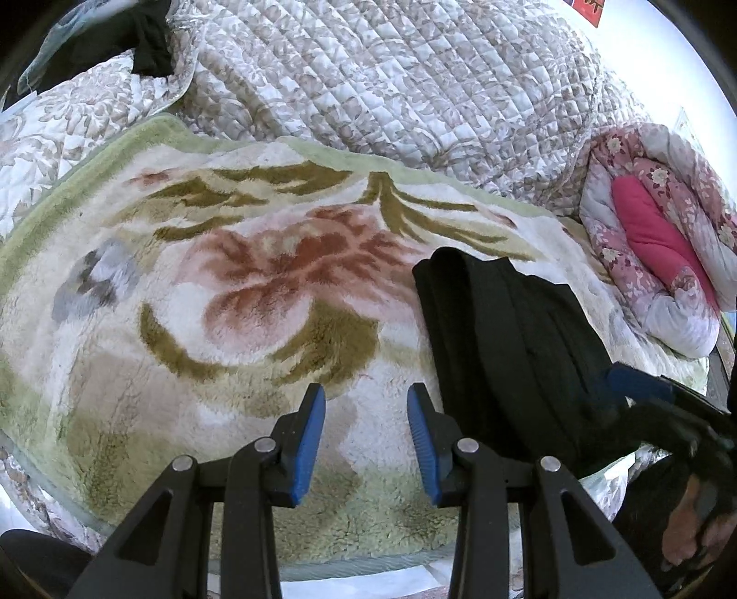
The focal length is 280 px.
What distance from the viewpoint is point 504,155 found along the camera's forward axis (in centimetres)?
43.0

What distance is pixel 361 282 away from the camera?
0.720 ft

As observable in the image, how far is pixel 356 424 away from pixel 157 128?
0.442 metres

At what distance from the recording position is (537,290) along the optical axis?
0.793ft

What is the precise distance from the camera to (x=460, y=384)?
16.6cm

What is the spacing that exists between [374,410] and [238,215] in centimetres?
21.4

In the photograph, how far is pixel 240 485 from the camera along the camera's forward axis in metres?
0.062

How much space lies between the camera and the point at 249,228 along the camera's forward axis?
0.804 ft

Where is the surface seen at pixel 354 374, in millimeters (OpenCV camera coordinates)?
(-6, 36, 172)

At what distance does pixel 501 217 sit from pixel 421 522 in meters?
0.420

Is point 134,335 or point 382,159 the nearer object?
point 134,335

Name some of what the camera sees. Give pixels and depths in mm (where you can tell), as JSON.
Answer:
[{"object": "black pants", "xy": [511, 350]}, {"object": "flowered fleece blanket", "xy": [230, 295], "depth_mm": 198}, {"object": "quilted floral bedspread", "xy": [391, 79], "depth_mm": 346}]

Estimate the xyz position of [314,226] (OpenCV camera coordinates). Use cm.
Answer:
(-4.8, -8.7, 26.2)

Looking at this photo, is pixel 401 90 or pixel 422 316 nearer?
pixel 422 316

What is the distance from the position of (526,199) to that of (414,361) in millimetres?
533

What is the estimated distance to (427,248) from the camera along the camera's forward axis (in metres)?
0.292

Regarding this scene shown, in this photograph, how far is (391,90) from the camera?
357 millimetres

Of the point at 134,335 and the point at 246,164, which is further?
the point at 246,164
